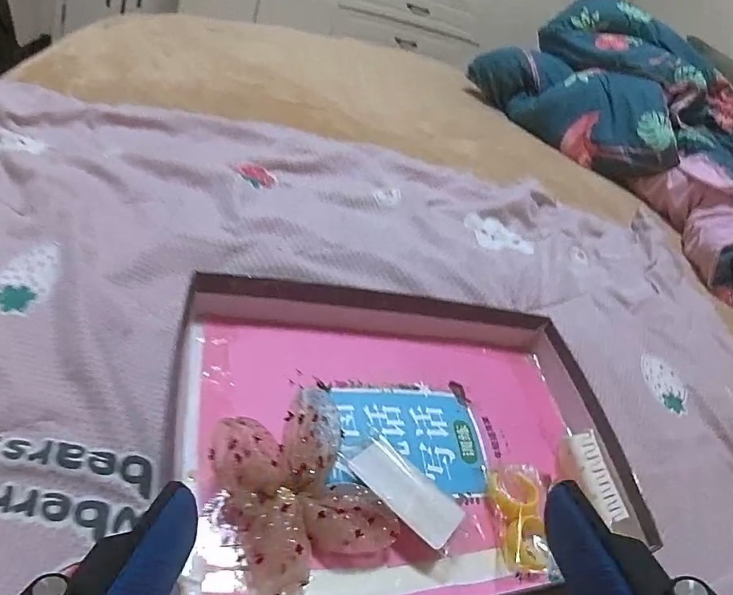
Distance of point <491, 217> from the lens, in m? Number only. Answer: 0.592
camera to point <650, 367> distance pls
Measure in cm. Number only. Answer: 45.5
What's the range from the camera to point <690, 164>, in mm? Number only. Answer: 941
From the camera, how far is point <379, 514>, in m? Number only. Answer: 0.246
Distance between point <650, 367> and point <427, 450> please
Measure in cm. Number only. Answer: 30.0
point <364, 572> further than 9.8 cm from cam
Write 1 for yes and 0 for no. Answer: 1
